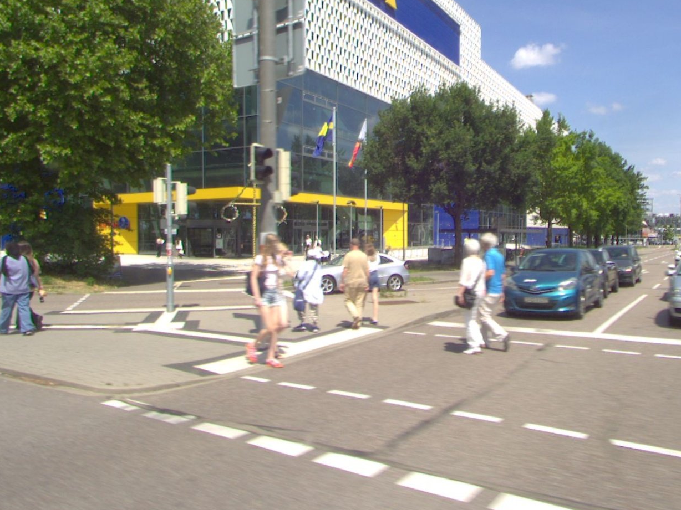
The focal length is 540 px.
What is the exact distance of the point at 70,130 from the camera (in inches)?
799

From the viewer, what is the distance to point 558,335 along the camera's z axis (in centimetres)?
933

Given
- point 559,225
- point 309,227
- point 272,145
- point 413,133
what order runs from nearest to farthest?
1. point 272,145
2. point 413,133
3. point 309,227
4. point 559,225

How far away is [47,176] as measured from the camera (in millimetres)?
23738

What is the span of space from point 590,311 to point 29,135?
19.6 meters

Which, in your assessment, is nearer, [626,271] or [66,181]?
[626,271]

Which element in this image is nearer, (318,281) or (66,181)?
(318,281)

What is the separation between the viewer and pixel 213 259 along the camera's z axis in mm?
40843

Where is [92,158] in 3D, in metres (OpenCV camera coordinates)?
(-9.24, -3.50, 21.40)

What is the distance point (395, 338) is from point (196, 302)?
828cm

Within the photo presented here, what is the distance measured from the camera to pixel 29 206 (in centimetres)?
2126

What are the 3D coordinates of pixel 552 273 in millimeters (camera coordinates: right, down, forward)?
(4576, 394, 11407)

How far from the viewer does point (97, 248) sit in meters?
23.2

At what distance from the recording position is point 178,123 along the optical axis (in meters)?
23.4

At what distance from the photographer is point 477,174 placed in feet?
96.5

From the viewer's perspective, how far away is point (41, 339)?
9.07 meters

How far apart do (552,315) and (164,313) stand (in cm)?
890

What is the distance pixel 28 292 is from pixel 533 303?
9.65 metres

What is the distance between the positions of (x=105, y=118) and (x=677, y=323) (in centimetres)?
1927

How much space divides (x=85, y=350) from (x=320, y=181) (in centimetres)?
6069

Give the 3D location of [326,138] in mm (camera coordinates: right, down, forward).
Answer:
(-853, -7461, 36297)

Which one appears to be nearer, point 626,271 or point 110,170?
point 626,271

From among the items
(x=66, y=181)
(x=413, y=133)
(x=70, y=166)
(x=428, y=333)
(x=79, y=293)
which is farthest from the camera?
(x=413, y=133)
